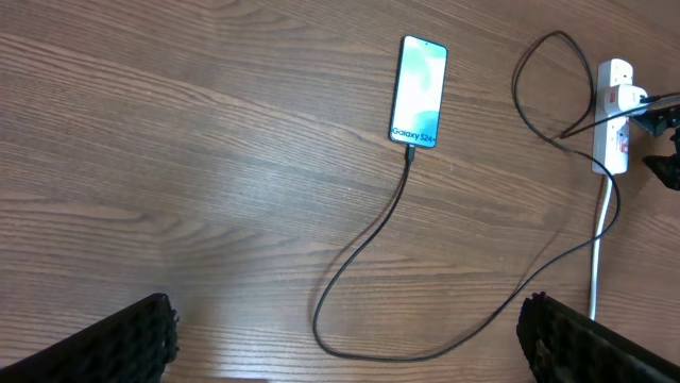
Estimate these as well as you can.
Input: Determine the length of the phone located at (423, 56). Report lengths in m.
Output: 0.155m
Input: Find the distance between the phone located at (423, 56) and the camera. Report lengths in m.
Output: 0.503m
